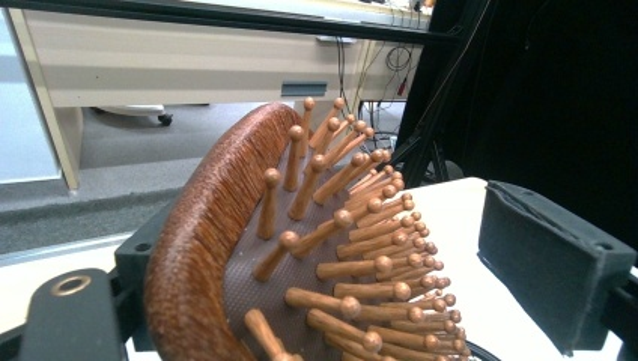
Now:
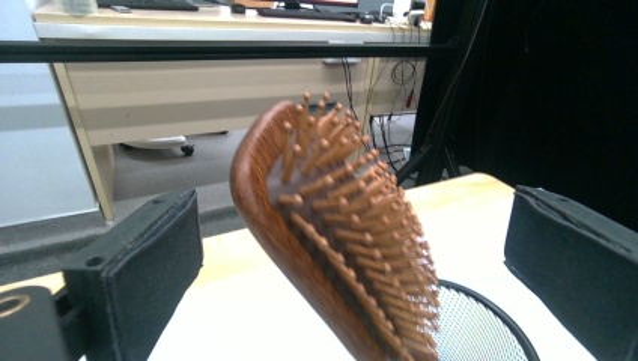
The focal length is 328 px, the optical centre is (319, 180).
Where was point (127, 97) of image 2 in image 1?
[97, 56]
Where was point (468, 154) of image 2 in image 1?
[455, 147]
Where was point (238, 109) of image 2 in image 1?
[221, 81]
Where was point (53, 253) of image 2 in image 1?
[6, 222]
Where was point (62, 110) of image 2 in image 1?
[19, 64]
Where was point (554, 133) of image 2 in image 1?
[543, 136]
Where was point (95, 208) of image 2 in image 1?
[57, 175]
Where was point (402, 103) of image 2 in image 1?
[394, 90]
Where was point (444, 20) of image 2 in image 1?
[447, 8]
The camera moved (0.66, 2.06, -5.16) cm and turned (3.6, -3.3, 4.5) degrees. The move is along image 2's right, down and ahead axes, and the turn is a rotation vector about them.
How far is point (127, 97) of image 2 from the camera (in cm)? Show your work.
Match in image 1: (97, 56)
Lens distortion: small
With the camera's turn undone = (97, 56) rotated by (-3.6, 3.3, -4.5) degrees = (120, 99)
Disparity in x = 120 - 127 = -7 px, too small to triangulate
Depth: about 111.6 cm
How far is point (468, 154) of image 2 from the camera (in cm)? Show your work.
Match in image 1: (455, 147)
Lens distortion: small
With the camera's turn undone = (455, 147) rotated by (-3.6, 3.3, -4.5) degrees = (475, 156)
Disparity in x = 475 - 468 = 7 px, too small to triangulate
Depth: about 147.6 cm
